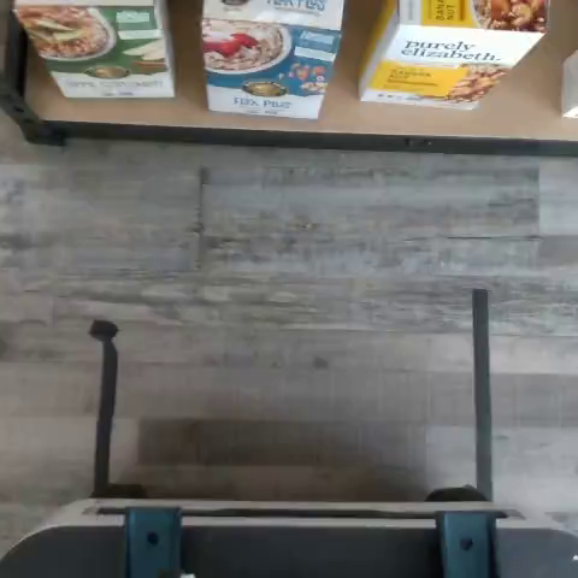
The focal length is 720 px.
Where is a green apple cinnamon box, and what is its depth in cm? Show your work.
Pixel: (104, 48)
Edge pixels: (35, 49), (170, 49)
Size in pixels = 170 - 35 = 135 px
Actual size ≈ 13.0 cm
Depth = focal length × actual size / size in pixels = 720 × 13.0 / 135 = 69.3 cm
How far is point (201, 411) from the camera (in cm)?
89.4
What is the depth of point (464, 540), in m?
0.542
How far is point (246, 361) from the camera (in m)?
0.897
